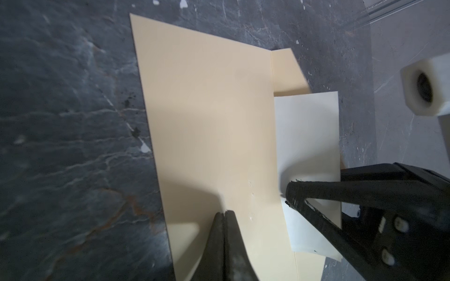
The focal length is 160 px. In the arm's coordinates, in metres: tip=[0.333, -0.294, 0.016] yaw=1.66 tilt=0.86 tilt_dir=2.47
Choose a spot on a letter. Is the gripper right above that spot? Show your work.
Letter: pixel (307, 136)
Spot straight below the gripper: (218, 221)
Offset right in the image: about 0.076 m
Offset up in the image: about 0.051 m
Image right, in the arm's axes = (cos(yaw), sin(yaw)) = (cos(1.66), sin(1.66)) = (-0.089, 0.996)
Image up, in the arm's axes = (-sin(yaw), cos(yaw)) = (-0.996, -0.089)
Move = offset right * image right + offset up * image up = 0.076 * (-0.089, 0.996) + 0.051 * (-0.996, -0.089) = (-0.058, 0.071) m
New position = tip + move = (0.333, -0.294) + (-0.058, 0.071) = (0.275, -0.223) m
Length of the move = sqrt((-0.058)^2 + 0.071^2) = 0.092 m
Lined up (within 0.02 m)? 0.092 >= 0.02, so no
